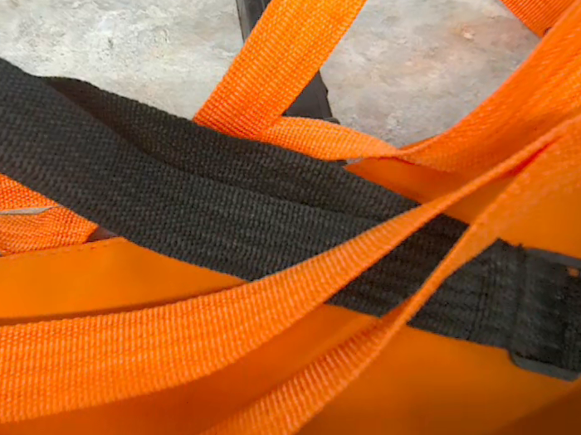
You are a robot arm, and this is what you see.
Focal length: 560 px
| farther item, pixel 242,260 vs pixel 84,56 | Pixel 84,56. |
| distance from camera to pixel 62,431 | 13.5 centimetres. |
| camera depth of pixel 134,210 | 14.4 centimetres. |
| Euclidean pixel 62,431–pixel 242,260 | 5.9 centimetres. |
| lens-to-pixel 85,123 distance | 13.8 centimetres. |
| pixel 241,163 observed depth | 15.5 centimetres. |
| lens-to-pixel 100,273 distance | 16.7 centimetres. |
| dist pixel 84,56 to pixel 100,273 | 14.3 centimetres. |
